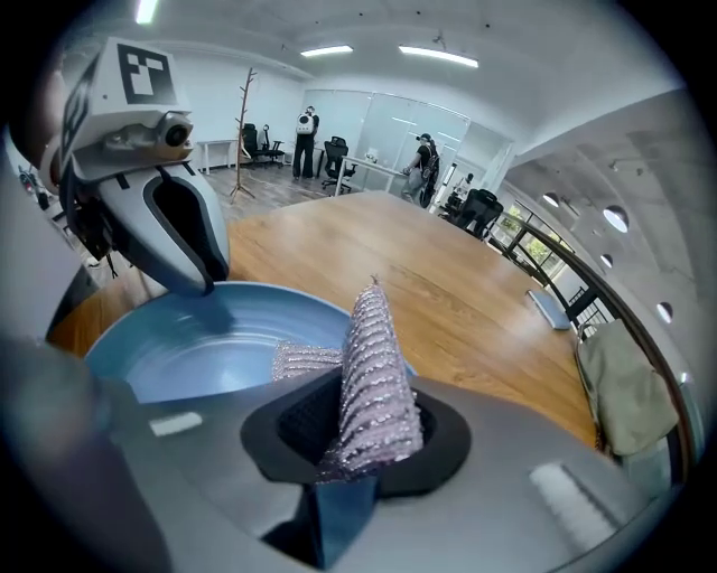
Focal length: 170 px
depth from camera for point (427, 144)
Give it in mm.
2181 mm
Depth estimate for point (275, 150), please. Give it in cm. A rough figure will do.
326 cm
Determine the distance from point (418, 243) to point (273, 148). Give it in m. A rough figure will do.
5.21 m
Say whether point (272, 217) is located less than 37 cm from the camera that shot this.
yes
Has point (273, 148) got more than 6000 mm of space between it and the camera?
no
